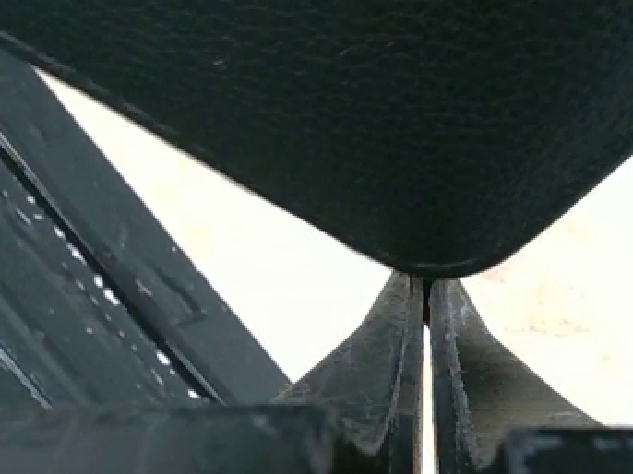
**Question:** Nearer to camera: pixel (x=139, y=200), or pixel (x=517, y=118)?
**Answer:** pixel (x=517, y=118)

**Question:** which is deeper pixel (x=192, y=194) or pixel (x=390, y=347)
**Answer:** pixel (x=192, y=194)

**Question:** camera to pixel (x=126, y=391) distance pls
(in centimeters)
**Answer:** 39.0

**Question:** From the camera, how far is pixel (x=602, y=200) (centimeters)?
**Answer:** 33.5

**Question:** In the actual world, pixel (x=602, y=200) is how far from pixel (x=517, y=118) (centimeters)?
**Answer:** 26.6

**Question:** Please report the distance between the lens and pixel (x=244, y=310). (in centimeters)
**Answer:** 37.7

